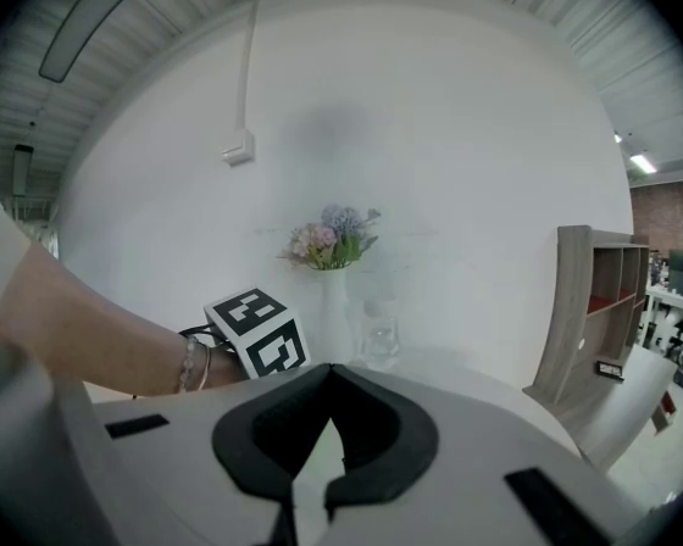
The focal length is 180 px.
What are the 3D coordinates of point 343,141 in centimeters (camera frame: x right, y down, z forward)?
(0.8, -35.3, 43.8)

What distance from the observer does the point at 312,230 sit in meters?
0.302

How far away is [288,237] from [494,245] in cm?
57.9

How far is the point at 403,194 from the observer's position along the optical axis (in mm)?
445

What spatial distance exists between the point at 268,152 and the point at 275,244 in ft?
0.891

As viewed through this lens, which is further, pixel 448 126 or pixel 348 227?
pixel 448 126

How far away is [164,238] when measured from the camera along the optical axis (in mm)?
520

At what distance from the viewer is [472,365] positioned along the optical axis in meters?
0.481

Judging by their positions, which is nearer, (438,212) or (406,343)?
(438,212)

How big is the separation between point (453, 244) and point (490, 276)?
0.154 meters

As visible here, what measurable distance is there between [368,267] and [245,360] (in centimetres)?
39.0

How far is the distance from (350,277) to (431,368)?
28.5 cm

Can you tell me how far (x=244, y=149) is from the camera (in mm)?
419

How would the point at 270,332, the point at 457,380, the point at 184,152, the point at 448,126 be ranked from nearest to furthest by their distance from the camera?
the point at 270,332 → the point at 457,380 → the point at 448,126 → the point at 184,152

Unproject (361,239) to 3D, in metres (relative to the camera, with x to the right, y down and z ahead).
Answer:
(0.035, -0.059, 0.321)

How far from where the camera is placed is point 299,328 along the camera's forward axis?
167 mm

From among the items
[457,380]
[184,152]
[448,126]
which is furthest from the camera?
[184,152]

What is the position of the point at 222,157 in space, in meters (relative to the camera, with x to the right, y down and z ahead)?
(-0.342, -0.339, 0.427)

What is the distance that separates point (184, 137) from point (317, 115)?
52.6cm

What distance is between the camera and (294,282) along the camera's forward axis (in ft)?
1.627

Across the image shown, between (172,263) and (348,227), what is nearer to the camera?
(348,227)

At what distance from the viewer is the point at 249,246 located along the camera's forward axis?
49.5 cm

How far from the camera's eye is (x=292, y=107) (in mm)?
431
